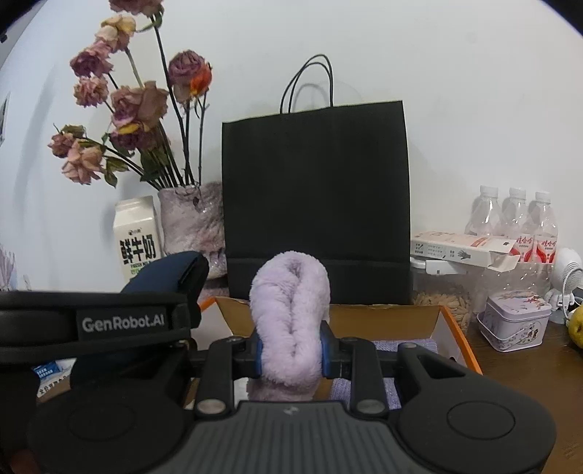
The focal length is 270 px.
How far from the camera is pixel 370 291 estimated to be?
0.34 metres

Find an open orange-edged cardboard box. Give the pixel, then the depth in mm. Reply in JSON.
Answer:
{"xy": [452, 328], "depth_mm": 260}

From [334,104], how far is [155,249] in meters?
0.37

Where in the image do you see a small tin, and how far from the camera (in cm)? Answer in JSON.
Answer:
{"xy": [513, 321], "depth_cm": 26.9}

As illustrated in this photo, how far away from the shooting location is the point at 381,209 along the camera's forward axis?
1.009 feet

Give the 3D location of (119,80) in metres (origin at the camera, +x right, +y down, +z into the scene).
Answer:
(-0.432, -0.457, 0.455)

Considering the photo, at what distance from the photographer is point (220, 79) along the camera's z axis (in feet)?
1.37

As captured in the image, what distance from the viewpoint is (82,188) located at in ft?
1.93

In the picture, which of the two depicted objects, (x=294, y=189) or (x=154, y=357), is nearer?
(x=154, y=357)

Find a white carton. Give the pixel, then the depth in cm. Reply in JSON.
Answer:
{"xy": [459, 248], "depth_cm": 28.5}

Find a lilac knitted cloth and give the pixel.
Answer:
(386, 346)

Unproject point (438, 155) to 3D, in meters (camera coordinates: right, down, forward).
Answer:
(0.237, -0.174, 0.368)

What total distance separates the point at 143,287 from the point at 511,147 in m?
0.55

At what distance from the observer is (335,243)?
0.34 m

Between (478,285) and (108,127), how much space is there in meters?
0.85

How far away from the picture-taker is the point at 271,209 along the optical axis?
35.2 centimetres

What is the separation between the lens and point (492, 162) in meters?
0.34

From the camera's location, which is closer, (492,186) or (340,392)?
(340,392)

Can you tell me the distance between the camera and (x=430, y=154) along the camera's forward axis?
372 millimetres

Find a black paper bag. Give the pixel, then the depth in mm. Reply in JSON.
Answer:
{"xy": [317, 197], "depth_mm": 331}

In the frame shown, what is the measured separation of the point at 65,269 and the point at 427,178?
42.78 inches

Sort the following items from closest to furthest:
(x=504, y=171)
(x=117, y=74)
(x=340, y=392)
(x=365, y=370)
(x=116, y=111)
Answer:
(x=365, y=370) → (x=340, y=392) → (x=116, y=111) → (x=504, y=171) → (x=117, y=74)
